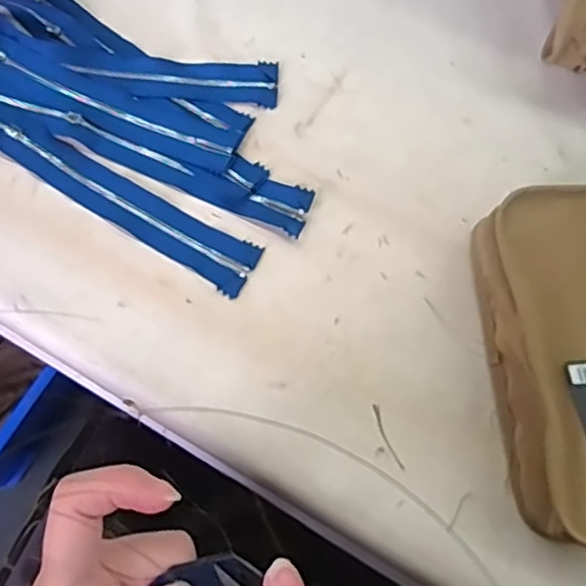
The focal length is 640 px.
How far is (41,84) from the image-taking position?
441mm

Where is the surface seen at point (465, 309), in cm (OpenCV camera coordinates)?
(10.7, 0.8, 42.0)

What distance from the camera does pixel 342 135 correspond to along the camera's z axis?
1.476 ft

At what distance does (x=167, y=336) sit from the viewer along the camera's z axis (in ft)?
1.333

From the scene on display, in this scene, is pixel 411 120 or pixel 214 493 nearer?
pixel 411 120

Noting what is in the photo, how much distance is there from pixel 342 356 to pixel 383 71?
0.708 ft

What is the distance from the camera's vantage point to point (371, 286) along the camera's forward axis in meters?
0.421

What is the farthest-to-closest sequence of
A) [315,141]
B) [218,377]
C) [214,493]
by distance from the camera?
1. [214,493]
2. [315,141]
3. [218,377]

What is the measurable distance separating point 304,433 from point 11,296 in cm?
20.6

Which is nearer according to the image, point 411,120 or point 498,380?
point 498,380

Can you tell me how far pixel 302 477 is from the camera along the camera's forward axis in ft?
1.264

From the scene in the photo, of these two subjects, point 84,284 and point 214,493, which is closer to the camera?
point 84,284

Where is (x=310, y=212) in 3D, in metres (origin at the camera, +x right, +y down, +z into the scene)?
(0.011, -0.056, 0.428)

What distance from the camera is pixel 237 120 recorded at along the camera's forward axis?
444 mm

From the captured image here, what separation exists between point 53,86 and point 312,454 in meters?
0.312

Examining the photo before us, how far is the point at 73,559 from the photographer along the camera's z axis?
0.240 metres

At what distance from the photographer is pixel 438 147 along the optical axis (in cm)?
45.2

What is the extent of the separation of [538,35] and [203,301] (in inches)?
12.60

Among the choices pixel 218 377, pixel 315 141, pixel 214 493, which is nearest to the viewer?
pixel 218 377

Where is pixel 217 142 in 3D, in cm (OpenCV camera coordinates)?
(-5.4, -10.7, 43.5)

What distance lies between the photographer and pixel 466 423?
0.401 metres

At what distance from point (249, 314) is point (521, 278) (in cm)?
16.1

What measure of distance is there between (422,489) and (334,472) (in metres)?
0.049
